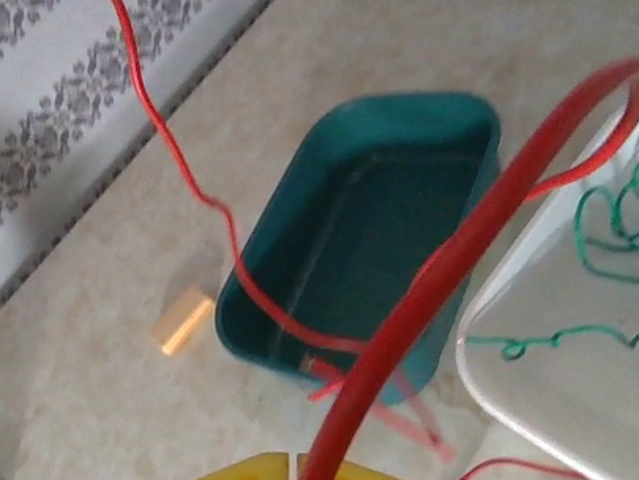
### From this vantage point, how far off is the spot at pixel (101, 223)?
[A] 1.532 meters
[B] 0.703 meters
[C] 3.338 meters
[B] 0.703 meters

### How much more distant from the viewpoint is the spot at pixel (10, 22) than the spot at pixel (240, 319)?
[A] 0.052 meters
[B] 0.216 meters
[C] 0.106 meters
[B] 0.216 meters

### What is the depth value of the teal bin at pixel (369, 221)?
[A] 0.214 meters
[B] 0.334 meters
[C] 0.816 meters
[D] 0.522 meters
[D] 0.522 meters

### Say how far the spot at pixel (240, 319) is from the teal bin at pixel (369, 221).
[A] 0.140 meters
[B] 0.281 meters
[A] 0.140 meters

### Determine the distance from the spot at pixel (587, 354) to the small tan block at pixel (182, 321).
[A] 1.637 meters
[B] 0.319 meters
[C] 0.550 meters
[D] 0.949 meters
[B] 0.319 meters

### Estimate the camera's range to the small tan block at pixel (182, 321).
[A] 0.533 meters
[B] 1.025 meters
[A] 0.533 meters

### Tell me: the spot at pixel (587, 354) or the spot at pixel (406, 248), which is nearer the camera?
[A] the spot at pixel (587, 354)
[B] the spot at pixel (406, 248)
[A] the spot at pixel (587, 354)

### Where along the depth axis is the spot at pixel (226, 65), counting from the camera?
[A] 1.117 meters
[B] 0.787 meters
[B] 0.787 meters

